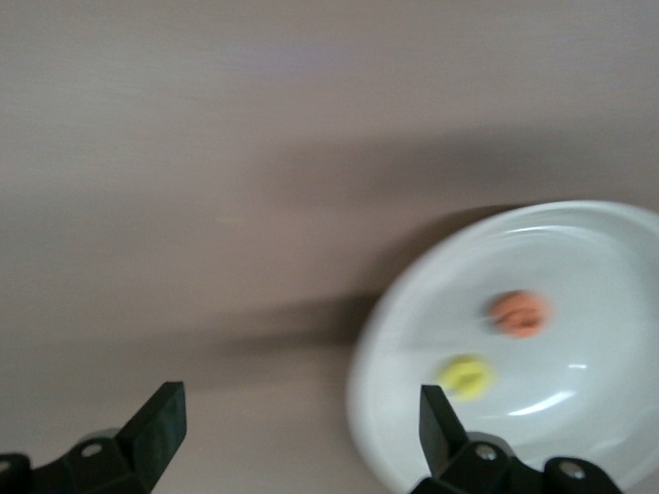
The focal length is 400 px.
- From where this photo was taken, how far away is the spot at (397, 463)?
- 23 cm.
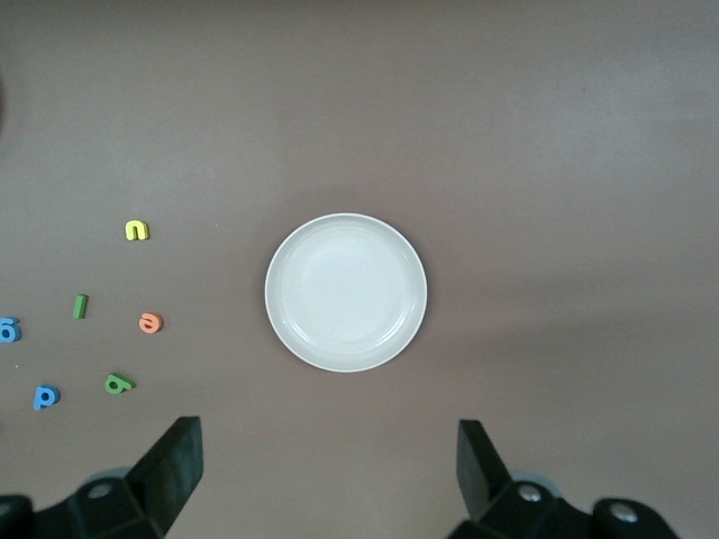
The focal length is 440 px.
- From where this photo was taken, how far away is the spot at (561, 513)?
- 10 cm.
